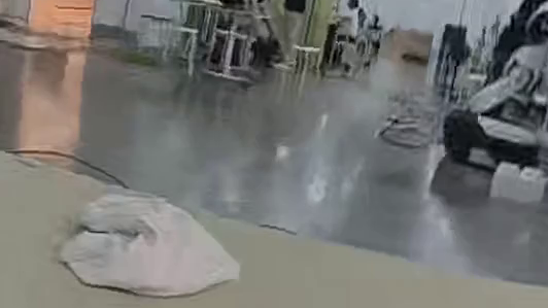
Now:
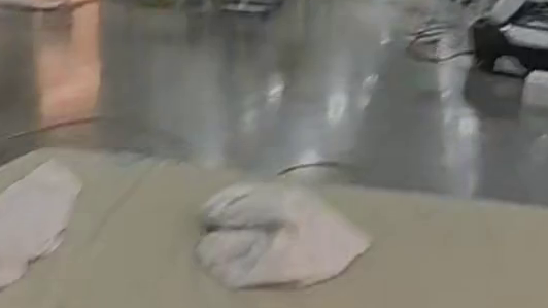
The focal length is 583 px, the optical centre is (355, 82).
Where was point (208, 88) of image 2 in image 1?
[183, 148]
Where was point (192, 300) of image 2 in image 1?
[29, 285]
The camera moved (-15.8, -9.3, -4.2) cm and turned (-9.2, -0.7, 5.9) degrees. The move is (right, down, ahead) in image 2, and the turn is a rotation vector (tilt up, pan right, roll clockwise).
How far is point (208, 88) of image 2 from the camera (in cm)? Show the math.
Match in image 1: (183, 148)
Lens distortion: too large to triangulate
Depth: about 335.2 cm
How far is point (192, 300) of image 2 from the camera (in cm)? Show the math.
Match in image 1: (29, 285)
Lens distortion: too large to triangulate
Depth: about 69.4 cm
